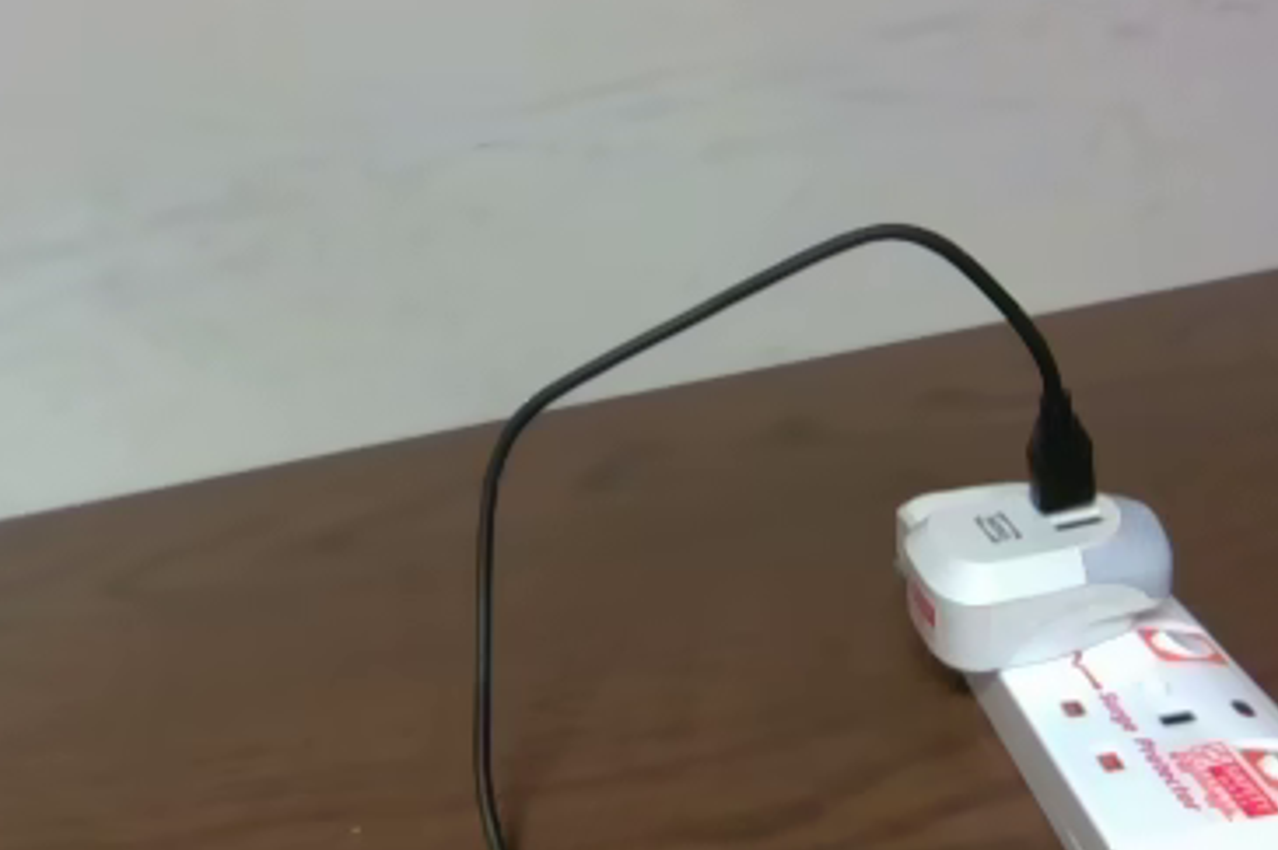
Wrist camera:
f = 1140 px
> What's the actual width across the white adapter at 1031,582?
71mm.
